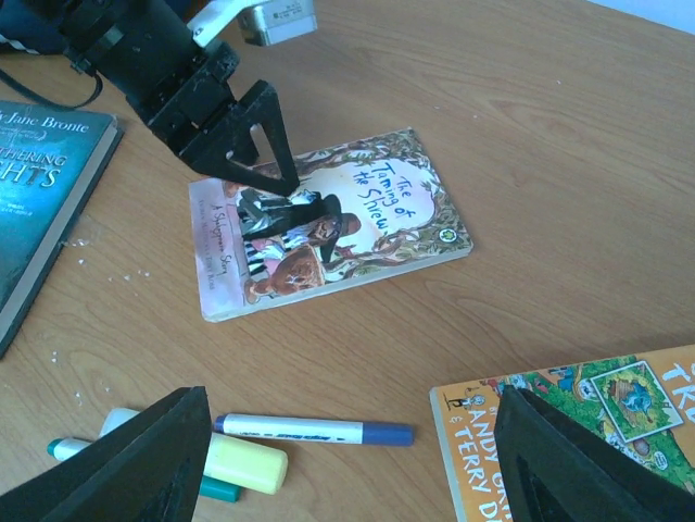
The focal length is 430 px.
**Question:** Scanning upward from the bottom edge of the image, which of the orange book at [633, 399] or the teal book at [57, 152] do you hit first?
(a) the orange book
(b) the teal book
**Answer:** a

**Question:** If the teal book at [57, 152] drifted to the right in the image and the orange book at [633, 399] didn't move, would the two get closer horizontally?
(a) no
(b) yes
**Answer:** b

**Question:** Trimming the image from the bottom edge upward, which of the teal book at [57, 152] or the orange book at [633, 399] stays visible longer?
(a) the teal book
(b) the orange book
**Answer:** a

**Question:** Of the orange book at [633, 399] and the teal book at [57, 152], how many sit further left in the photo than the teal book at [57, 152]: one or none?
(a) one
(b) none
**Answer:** b

